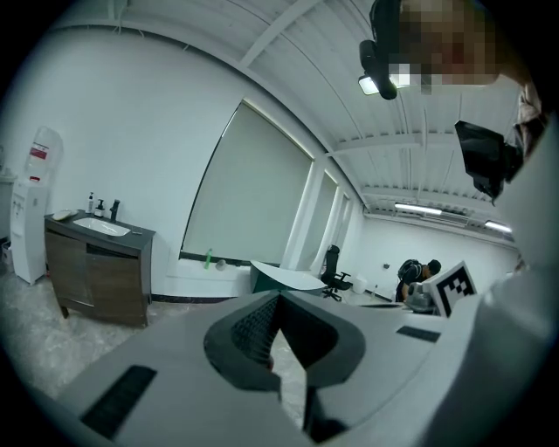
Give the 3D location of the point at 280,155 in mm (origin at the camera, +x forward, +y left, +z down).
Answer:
(1854, -42, -1059)

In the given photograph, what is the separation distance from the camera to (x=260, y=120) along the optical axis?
1.531 meters

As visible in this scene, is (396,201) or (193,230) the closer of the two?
(193,230)

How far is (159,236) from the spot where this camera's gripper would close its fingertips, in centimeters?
139.8

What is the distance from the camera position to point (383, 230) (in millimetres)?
3751

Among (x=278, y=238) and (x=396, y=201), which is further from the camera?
(x=396, y=201)

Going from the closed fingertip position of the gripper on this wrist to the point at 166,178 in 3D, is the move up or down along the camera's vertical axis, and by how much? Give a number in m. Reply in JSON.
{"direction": "up", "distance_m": 0.478}

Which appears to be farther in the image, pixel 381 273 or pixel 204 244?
pixel 381 273

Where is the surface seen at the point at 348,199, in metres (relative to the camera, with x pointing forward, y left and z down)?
(3.423, -1.997, -0.744)

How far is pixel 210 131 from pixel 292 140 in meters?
1.314

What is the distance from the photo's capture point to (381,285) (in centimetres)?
337.8

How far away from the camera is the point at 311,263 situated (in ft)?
9.261

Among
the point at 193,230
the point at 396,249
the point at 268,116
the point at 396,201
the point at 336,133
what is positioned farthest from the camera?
the point at 396,249

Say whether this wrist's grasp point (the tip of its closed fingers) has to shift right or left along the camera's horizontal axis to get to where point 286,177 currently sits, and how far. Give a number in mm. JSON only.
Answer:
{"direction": "right", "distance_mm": 117}

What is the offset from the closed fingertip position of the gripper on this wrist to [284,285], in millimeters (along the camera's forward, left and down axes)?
(1020, -49, 491)

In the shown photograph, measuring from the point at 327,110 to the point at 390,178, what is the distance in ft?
6.886

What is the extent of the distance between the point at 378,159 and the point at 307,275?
253.6cm

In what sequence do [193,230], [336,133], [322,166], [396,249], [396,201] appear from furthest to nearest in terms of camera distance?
[396,249]
[396,201]
[322,166]
[336,133]
[193,230]

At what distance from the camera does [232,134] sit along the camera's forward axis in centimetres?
136.4

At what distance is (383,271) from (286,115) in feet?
15.883

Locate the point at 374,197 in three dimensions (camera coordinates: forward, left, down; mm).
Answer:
(3375, -2858, -837)

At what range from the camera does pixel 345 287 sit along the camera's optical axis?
2.369 m

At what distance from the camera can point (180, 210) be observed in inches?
42.18

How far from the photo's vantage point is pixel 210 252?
138.2cm

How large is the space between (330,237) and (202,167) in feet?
8.970

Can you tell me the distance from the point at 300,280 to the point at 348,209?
2.632 meters

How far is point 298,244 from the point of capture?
86.63 inches
